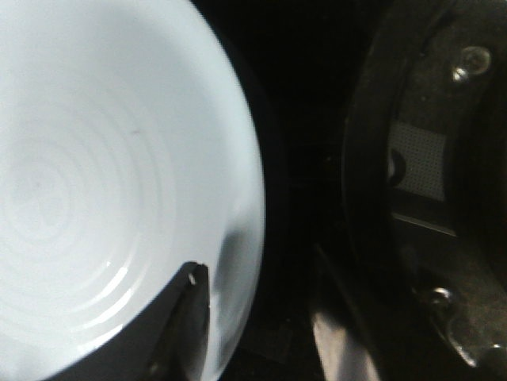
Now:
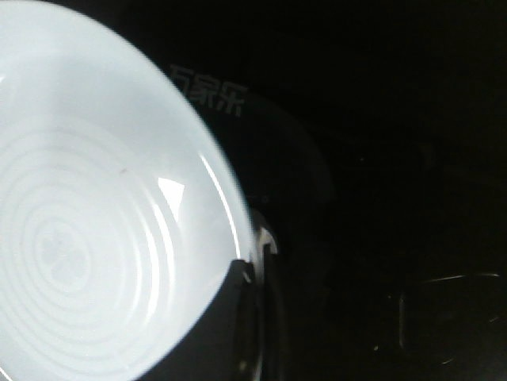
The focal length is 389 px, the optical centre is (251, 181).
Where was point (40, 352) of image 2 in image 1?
out of view
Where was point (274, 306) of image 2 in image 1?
on the gripper
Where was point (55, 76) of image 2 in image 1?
out of view
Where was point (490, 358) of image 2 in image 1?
out of view
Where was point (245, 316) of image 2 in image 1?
on the gripper
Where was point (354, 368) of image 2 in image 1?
on the gripper
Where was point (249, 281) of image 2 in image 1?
on the gripper
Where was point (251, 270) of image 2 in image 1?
on the gripper
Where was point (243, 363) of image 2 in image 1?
on the gripper
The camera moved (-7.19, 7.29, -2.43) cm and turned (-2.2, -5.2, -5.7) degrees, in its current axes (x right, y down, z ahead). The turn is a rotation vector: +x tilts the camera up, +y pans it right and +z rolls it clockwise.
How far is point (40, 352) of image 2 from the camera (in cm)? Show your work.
Match in image 1: out of view, so can't triangulate
Depth: about 14.8 cm
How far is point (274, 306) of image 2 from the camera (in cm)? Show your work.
Match in image 1: it moves with the camera, so can't triangulate
Depth: about 8.6 cm
